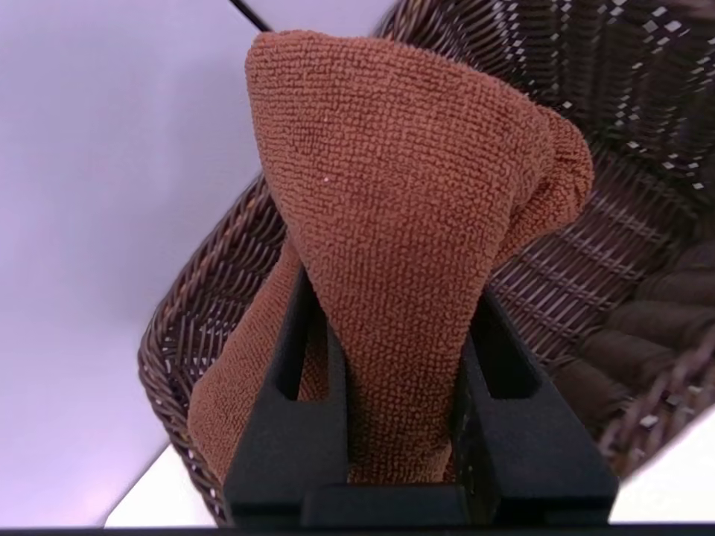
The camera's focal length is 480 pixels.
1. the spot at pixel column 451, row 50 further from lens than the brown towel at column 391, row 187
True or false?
true
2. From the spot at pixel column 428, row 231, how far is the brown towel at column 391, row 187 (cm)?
1.0
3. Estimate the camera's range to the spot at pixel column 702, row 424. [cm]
23.6
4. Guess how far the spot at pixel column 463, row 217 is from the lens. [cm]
8.6
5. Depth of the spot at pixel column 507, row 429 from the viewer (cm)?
7.8
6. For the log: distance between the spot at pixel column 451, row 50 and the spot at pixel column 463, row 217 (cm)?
20.1
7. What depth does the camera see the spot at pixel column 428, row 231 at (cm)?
8.6
